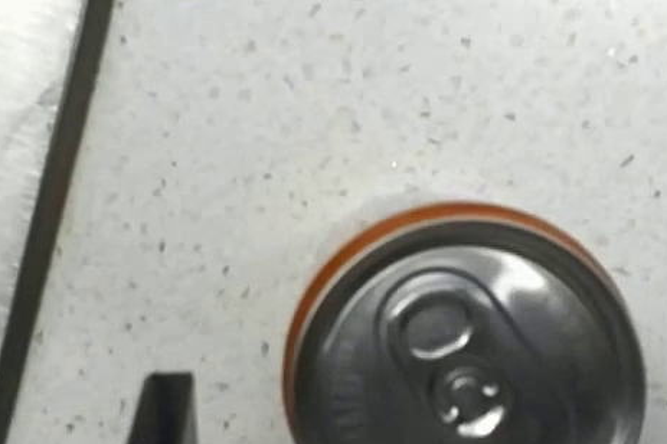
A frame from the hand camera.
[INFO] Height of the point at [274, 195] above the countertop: 0.0 inches
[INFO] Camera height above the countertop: 10.3 inches
